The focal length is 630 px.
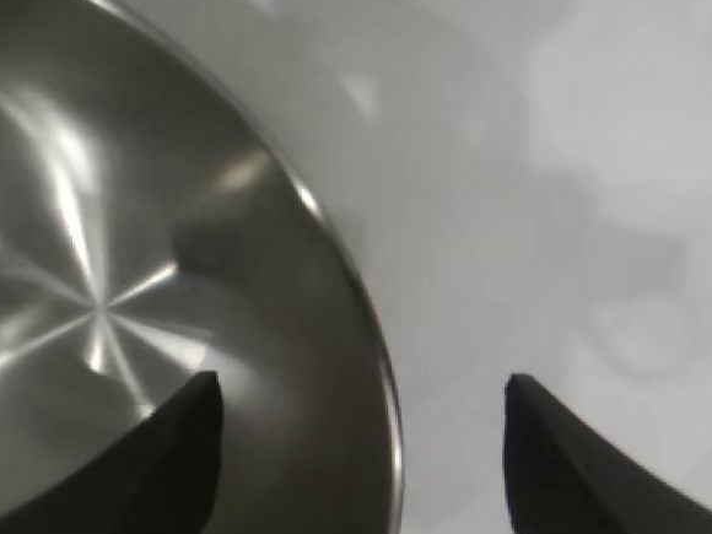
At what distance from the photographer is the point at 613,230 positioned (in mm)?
209

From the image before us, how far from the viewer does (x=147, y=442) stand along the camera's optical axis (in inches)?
3.69

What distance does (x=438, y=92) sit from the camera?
8.10 inches

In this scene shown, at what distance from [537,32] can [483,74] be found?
0.020 metres

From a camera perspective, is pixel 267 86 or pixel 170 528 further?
pixel 267 86

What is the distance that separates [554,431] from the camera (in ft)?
0.319

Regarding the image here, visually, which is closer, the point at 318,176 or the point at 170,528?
the point at 170,528

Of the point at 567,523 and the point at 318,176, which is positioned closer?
the point at 567,523

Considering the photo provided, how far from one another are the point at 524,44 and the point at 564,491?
0.494 ft

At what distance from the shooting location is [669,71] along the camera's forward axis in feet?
0.643

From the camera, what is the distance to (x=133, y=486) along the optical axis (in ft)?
0.270

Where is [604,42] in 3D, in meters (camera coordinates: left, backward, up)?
(-0.078, -0.196, 0.070)

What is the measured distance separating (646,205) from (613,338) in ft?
0.153

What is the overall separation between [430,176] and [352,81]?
0.133 ft

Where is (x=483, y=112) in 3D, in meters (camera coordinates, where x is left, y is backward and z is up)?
(-0.042, -0.205, 0.051)

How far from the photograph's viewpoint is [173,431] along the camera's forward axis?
0.096 metres

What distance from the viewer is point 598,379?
22.2cm

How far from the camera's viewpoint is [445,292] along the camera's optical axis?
221 millimetres

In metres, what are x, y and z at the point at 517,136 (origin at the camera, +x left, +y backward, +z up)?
(-0.053, -0.206, 0.043)

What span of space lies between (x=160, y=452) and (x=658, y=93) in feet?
0.597

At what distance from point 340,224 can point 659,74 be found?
0.113m
